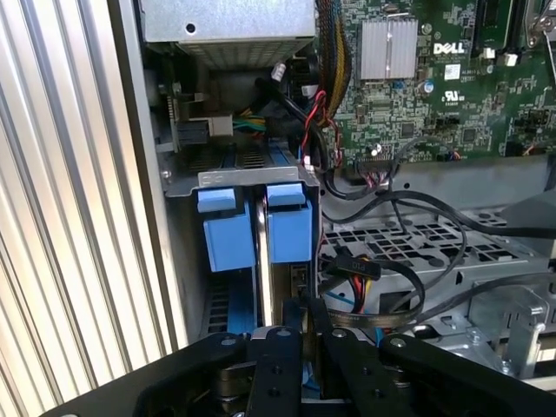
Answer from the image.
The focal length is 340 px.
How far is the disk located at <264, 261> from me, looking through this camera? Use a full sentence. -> In this image, the depth of the disk located at <264, 261> is roughly 17.1 cm.
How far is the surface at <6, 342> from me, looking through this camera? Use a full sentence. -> In this image, the depth of the surface at <6, 342> is roughly 35.1 cm.
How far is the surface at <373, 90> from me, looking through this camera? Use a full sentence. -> In this image, the depth of the surface at <373, 90> is roughly 28.0 cm.
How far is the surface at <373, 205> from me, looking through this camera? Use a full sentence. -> In this image, the depth of the surface at <373, 205> is roughly 31.4 cm.
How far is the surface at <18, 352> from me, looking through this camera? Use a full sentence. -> In this image, the depth of the surface at <18, 352> is roughly 35.5 cm.
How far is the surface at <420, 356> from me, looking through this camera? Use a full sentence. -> In this image, the depth of the surface at <420, 356> is roughly 9.7 cm.
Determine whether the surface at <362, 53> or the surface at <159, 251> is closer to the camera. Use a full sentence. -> Checking the surface at <362, 53> against the surface at <159, 251>, the one with less depth is the surface at <159, 251>.
